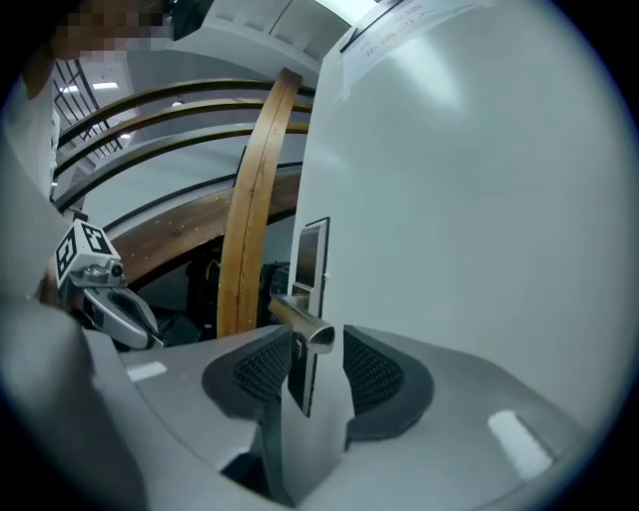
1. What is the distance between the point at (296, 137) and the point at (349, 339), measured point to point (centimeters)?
322.7
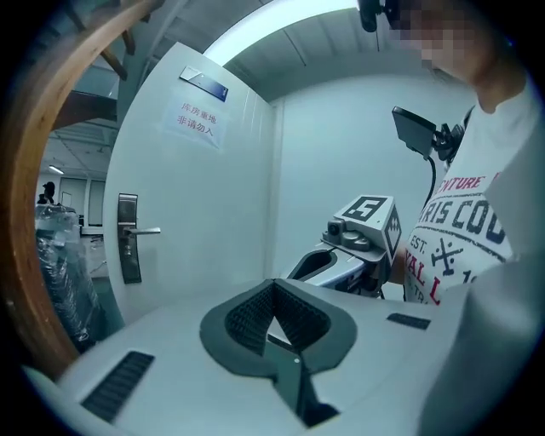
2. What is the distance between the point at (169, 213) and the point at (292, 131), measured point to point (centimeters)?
99.0
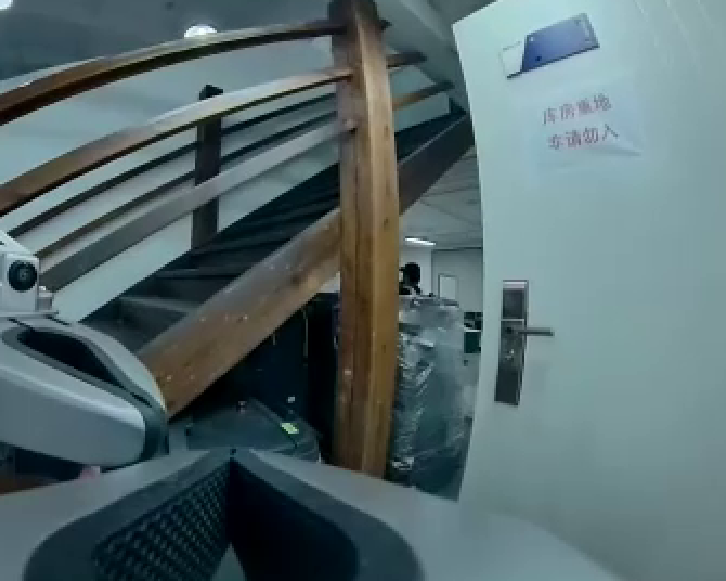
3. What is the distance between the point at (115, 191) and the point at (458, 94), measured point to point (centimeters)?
240.7
